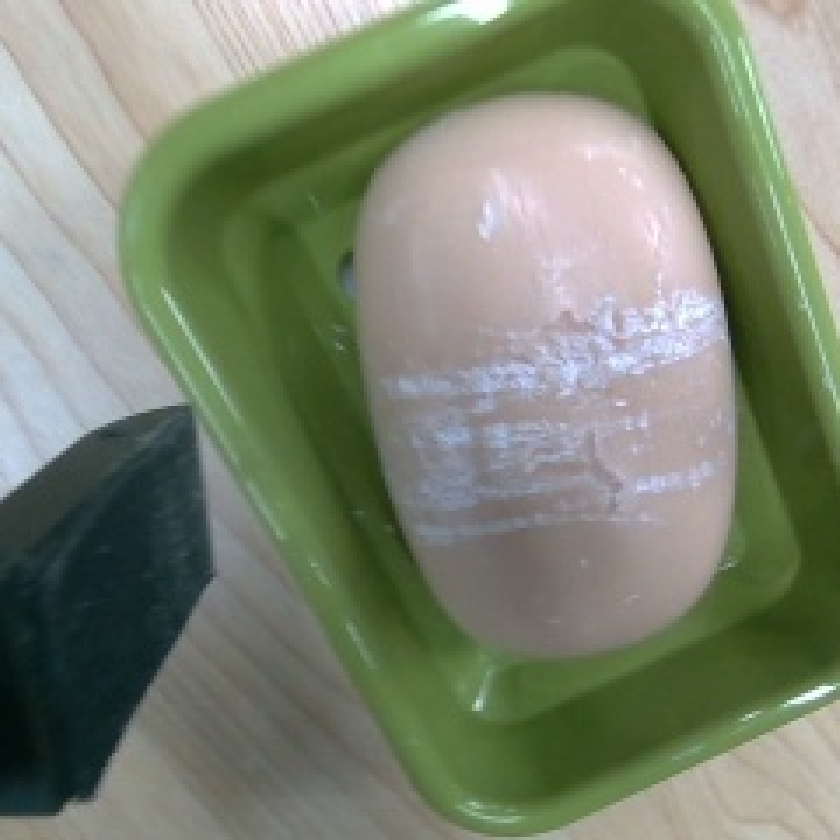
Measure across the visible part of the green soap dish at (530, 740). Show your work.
Real size ≈ 8.6 cm
Edge pixels: (263, 518), (814, 268)
Size in pixels = √((814 − 263)² + (518 − 268)²) = 605 px
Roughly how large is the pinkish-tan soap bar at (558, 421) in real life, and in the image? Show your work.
Real size ≈ 8.9 cm
Edge pixels: (498, 98), (601, 649)
Size in pixels = √((601 − 498)² + (649 − 98)²) = 561 px
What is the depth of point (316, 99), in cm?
9.6
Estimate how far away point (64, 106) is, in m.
0.128
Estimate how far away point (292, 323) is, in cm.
13.1
